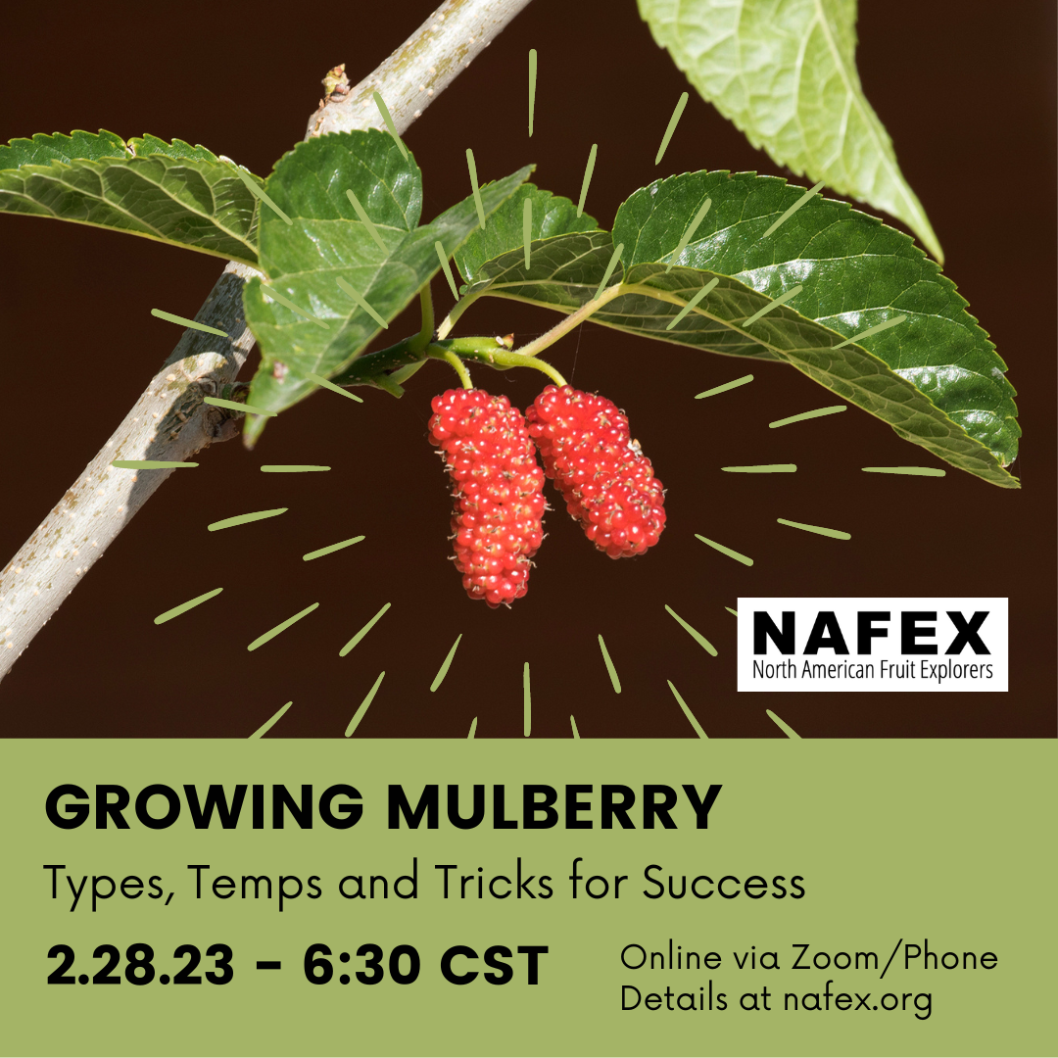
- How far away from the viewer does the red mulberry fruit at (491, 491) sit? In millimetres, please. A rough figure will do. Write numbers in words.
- One hundred sixty-four millimetres
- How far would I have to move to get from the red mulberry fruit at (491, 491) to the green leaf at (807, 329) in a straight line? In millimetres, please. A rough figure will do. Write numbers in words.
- Forty millimetres
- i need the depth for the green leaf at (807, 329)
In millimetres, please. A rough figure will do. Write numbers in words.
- One hundred fifty-nine millimetres
